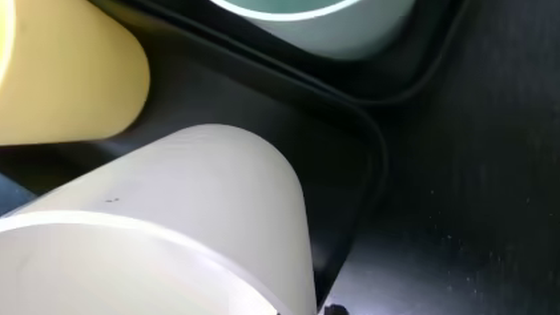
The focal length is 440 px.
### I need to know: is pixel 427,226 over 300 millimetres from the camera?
No

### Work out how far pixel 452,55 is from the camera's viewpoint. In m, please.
~0.171 metres

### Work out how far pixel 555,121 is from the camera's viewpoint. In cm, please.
~15.9 centimetres

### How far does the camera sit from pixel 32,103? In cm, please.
~14.2 centimetres

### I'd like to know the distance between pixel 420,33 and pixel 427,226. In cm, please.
~7.8 centimetres

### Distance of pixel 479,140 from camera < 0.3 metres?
Yes

